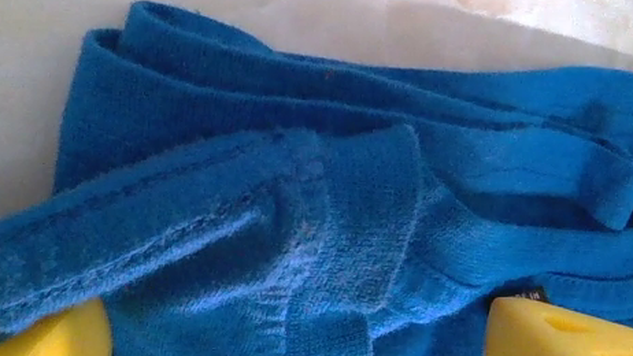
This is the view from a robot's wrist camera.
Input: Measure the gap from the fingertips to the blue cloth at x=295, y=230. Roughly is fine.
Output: 1 in
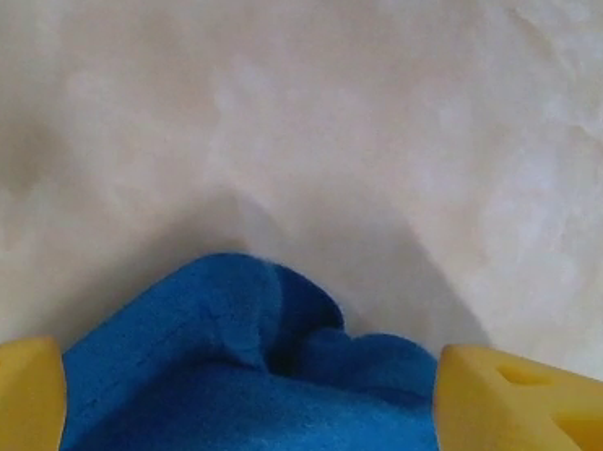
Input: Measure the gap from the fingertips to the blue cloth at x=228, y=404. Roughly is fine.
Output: 1 in
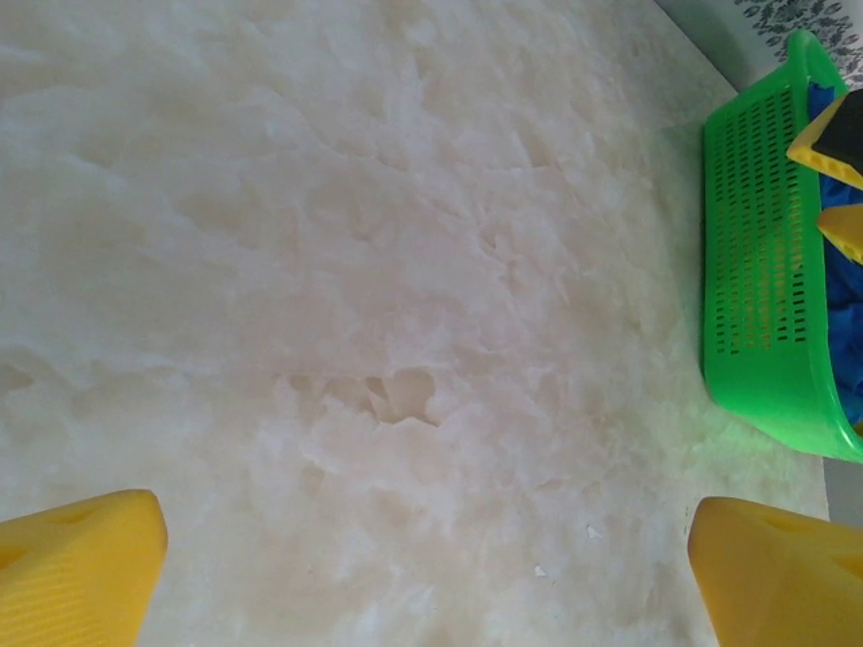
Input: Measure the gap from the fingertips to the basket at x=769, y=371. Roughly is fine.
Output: 15 in
